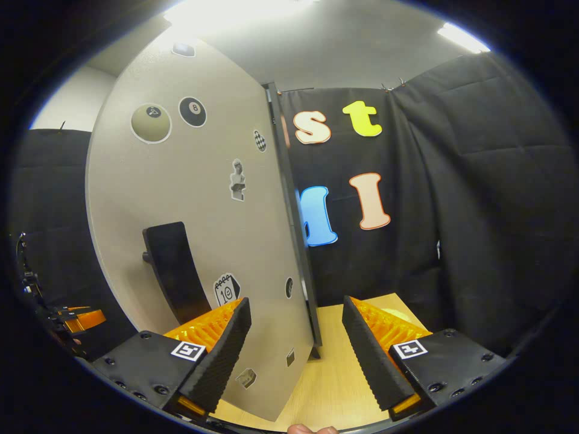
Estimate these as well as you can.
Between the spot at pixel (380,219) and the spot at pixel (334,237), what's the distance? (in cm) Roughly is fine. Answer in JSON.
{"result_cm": 26}
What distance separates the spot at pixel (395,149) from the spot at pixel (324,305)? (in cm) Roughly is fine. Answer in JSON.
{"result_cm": 104}
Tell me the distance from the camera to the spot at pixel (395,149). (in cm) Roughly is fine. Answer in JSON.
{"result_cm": 89}
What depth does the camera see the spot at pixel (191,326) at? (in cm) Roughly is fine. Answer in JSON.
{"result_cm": 9}
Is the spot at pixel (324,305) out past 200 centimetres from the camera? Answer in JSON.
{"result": false}
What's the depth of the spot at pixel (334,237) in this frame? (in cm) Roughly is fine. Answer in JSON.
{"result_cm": 90}
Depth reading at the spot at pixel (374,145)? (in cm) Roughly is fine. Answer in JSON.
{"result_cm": 90}
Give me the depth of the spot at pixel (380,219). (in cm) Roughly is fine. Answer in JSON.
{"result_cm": 89}
